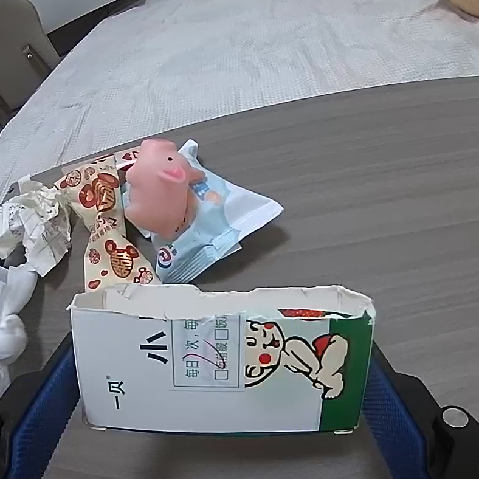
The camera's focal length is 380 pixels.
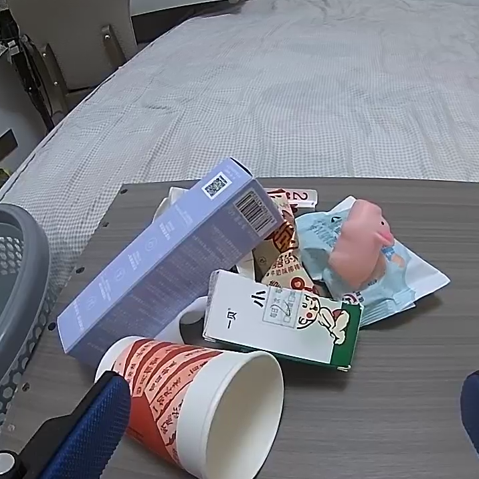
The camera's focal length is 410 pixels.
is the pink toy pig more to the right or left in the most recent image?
right
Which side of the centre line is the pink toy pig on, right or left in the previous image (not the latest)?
left
